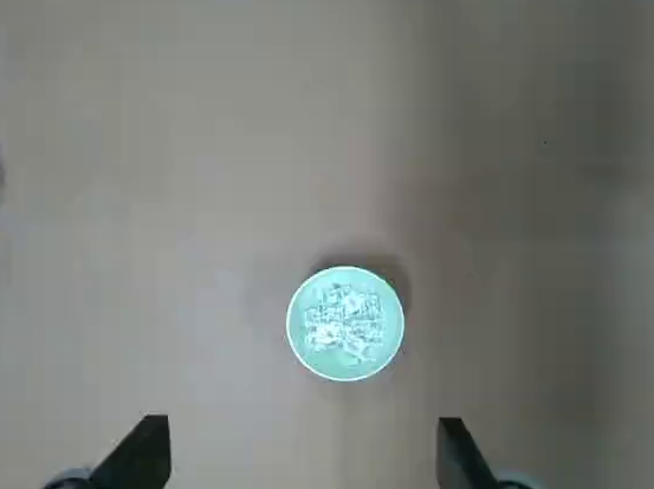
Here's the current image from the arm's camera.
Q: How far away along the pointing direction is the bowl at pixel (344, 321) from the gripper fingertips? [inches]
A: 15.9
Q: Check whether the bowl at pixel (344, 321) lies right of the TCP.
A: yes
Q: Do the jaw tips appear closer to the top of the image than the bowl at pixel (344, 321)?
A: no
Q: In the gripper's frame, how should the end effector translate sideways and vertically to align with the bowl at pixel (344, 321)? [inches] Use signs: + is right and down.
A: (0.7, 2.3)
